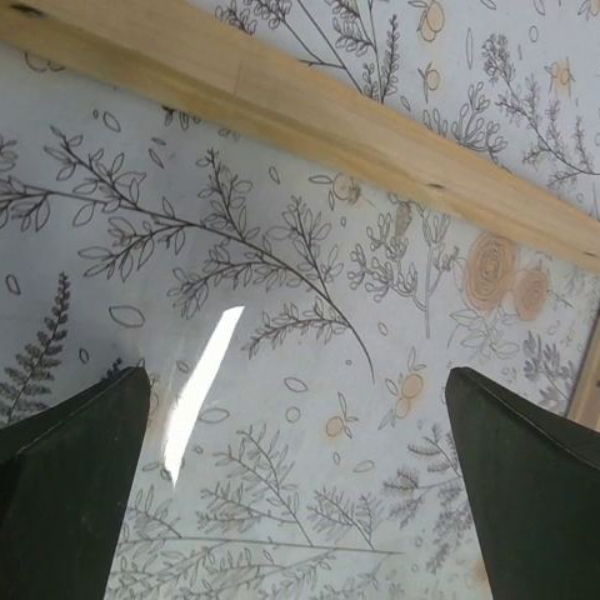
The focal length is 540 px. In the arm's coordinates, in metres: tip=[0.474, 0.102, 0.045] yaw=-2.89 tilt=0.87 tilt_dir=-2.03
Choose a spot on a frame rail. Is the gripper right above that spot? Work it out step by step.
Frame rail: pixel (339, 125)
Going straight down, the gripper lands at: (244, 345)
Gap right in the image ≈ 0.023 m
Gap up in the image ≈ 0.066 m
Image right, in the arm's axes = (cos(yaw), sin(yaw)) = (cos(-2.89), sin(-2.89)) = (-0.969, -0.249)
Image up, in the arm's axes = (-sin(yaw), cos(yaw)) = (0.249, -0.969)
Move = gap right * image right + gap up * image up = 0.023 * (-0.969, -0.249) + 0.066 * (0.249, -0.969) = (-0.006, -0.070) m
Target = tip + move = (0.474, 0.102) + (-0.006, -0.070) = (0.468, 0.032) m
Length of the move = sqrt((-0.006)^2 + (-0.070)^2) = 0.070 m
Lined up (within 0.02 m)? 0.070 >= 0.02, so no
